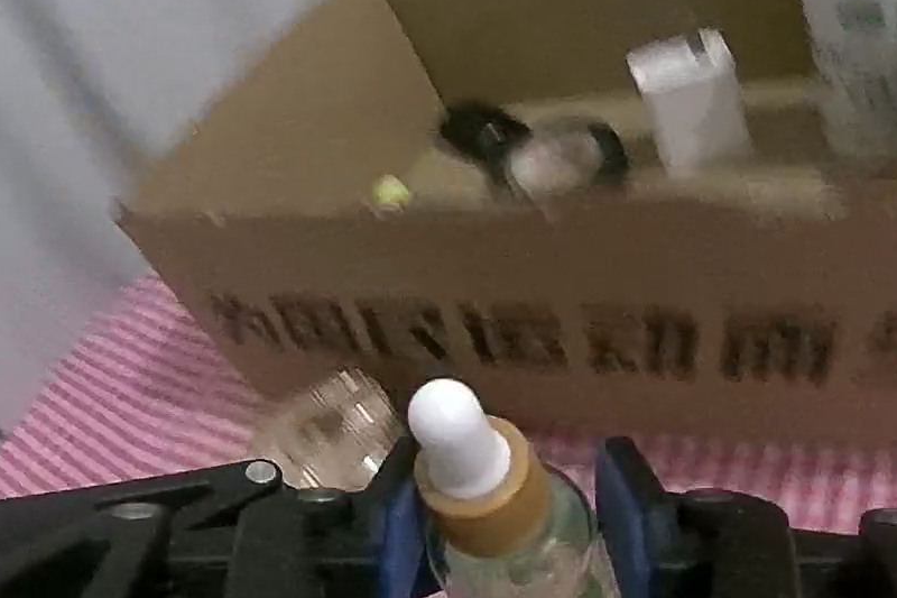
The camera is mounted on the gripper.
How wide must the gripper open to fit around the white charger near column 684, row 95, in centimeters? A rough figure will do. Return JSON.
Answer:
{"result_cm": 4}
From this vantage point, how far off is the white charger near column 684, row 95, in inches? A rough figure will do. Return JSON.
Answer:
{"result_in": 14}
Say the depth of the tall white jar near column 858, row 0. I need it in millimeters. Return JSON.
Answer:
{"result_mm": 280}
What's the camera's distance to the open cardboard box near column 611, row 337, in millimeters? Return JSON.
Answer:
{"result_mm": 238}
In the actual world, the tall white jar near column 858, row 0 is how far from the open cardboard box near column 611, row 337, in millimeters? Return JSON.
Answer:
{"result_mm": 160}
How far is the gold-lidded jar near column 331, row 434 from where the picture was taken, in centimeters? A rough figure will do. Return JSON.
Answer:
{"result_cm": 27}
